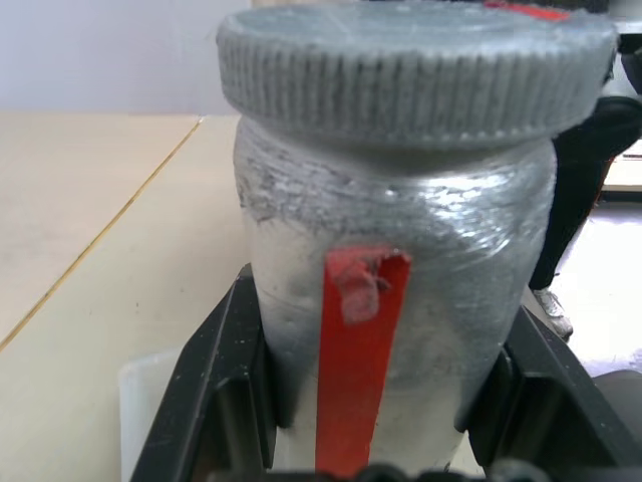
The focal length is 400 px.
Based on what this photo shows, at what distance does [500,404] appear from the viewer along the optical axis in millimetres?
63

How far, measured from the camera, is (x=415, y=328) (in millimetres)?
54

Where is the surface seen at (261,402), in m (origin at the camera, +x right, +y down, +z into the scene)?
(-0.010, 0.026, 0.064)

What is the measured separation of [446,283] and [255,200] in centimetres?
2.9

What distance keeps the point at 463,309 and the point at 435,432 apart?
0.087 feet

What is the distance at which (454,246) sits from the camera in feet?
0.17

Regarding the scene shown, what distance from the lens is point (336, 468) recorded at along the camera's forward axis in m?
0.07

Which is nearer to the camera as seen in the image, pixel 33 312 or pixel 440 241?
pixel 440 241

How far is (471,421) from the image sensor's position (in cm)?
7.1

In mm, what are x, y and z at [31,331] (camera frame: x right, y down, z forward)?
(-192, 59, 253)

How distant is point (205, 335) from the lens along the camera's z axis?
6.5 cm

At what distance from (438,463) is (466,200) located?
53 millimetres

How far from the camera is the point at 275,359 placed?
0.07 metres

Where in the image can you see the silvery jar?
(401,270)

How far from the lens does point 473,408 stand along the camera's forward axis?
6.9 centimetres

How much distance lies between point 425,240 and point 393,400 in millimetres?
26

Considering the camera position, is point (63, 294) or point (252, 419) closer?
point (252, 419)
